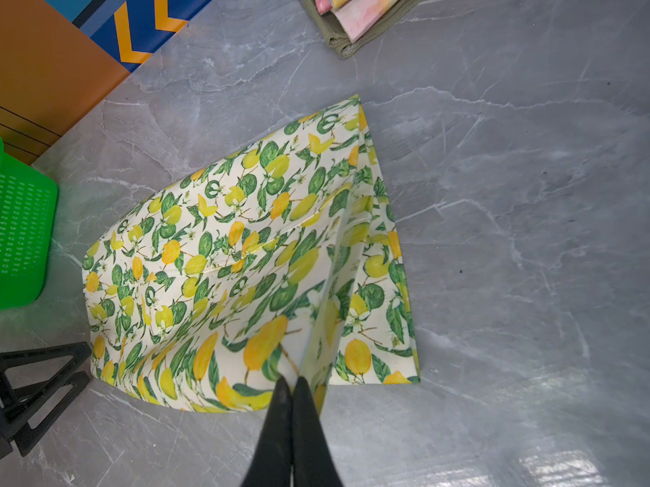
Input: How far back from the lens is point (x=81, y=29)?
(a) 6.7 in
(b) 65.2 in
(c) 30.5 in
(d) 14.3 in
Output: (d)
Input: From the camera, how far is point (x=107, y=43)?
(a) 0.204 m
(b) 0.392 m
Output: (b)
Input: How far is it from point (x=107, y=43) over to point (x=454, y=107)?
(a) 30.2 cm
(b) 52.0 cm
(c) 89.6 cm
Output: (b)
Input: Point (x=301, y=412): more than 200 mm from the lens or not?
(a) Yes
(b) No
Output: (b)
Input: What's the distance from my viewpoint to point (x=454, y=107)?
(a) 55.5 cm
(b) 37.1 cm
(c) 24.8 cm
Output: (c)
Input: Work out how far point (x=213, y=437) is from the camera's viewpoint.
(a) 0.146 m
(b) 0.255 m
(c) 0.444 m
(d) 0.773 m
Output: (b)
